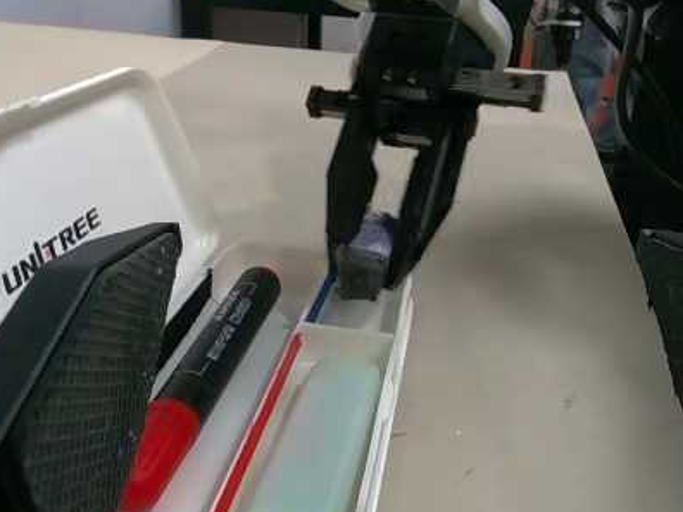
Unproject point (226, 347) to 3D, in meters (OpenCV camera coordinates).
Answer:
(-0.041, 0.032, 0.247)

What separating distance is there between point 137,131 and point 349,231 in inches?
3.84

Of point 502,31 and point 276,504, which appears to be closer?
point 276,504

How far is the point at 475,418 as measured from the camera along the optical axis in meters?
0.236

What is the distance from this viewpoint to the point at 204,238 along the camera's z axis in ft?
1.007

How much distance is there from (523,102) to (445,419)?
0.118m

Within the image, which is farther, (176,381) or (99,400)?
(176,381)

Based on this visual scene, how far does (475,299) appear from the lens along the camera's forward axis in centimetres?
30.3

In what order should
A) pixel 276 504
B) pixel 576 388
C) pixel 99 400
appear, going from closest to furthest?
pixel 99 400 < pixel 276 504 < pixel 576 388

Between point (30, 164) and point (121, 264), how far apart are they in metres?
0.157

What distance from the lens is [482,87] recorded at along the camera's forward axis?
24.9 cm

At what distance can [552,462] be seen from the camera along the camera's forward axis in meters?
0.219

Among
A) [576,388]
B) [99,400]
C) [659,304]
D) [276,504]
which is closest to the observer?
[99,400]

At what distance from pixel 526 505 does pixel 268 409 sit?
0.284 ft

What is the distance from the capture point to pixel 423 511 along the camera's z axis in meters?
0.202

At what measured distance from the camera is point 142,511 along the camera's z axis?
0.636 ft

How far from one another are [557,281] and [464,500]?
14.6 centimetres

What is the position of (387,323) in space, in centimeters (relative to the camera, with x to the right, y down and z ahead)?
(1.8, 2.7, 27.5)

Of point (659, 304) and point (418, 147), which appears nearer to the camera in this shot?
point (659, 304)

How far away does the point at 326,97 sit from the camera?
0.275 meters

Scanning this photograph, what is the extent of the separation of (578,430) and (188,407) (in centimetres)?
13.0

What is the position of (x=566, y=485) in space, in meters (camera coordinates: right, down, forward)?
(0.069, 0.071, 0.211)

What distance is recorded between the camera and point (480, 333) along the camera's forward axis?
28.1cm
